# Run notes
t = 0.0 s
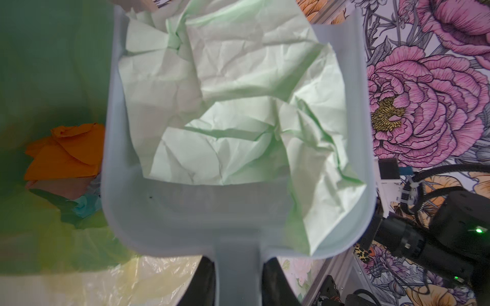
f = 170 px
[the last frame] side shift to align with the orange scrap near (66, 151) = left: 25.3 centimeters
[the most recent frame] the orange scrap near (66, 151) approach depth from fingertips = 16.8 centimeters
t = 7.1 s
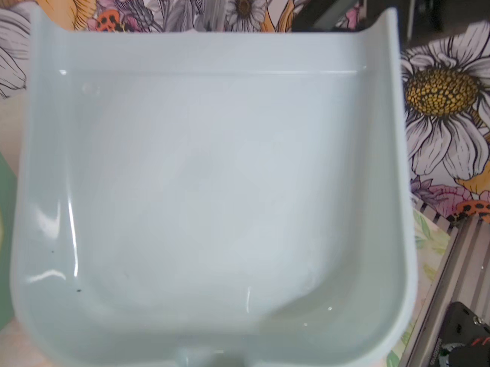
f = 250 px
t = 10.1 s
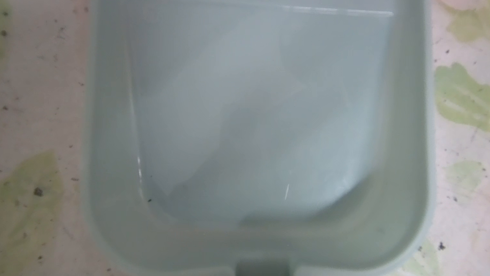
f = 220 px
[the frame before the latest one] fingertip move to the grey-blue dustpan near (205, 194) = left: 0.3 centimeters, up: 5.1 centimeters and forward: 2.8 centimeters
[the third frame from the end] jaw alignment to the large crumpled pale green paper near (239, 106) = right: 0.1 centimeters and up: 6.9 centimeters
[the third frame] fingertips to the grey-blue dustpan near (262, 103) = 6.6 centimeters
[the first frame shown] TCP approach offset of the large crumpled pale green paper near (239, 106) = 1.3 centimeters
